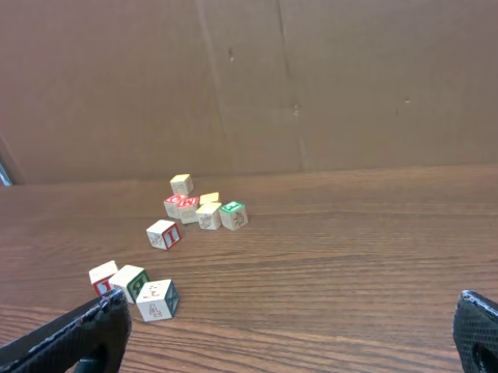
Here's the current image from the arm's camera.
> Sliding a ruler held flat across the picture from its top edge downward, which of the cube at 164,236 or the block at 158,300 does the ruler reach first?
the cube
> On a round trip from its current spot to the block at 158,300 and back, does the gripper's return leg head left in the camera view?
no
> Would shoving the block at 158,300 leftward bring it closer to the middle of the picture?
no
> Would a gripper starting at the left edge of the image have more or less risk of hitting the cube at 164,236 than one at the right edge?
more
